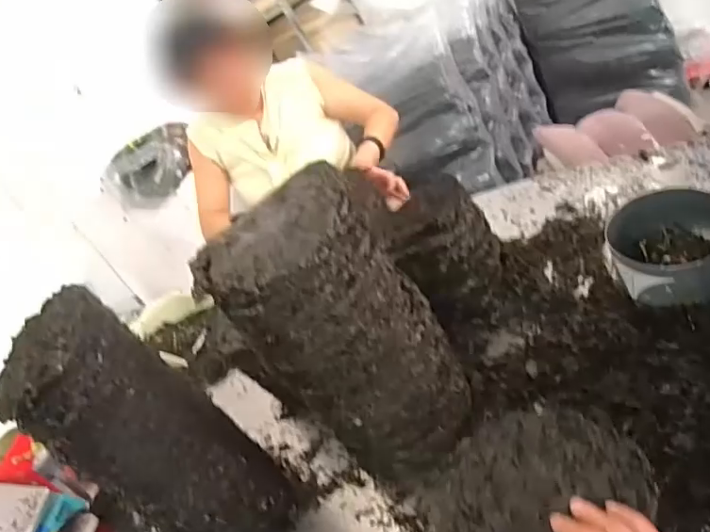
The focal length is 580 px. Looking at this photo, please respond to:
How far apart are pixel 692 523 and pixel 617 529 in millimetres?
192

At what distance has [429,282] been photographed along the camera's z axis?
911 millimetres

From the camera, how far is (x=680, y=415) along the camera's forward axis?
588 millimetres

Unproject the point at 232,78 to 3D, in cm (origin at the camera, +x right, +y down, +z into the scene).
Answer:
(-26.3, -40.8, 119.0)

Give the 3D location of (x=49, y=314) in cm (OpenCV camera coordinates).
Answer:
(-41.5, 4.9, 71.2)

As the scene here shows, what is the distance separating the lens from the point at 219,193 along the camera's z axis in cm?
144.1

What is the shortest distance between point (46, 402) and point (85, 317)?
4.54 inches

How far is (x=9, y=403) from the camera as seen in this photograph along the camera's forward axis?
602mm

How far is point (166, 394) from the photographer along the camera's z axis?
2.403ft

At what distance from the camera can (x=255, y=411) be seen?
1.084 meters

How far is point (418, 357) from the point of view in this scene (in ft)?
2.269

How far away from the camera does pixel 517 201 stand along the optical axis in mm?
1169

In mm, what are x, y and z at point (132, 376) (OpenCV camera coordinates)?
(-287, 132, 699)

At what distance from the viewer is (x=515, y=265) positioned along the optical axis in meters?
0.972
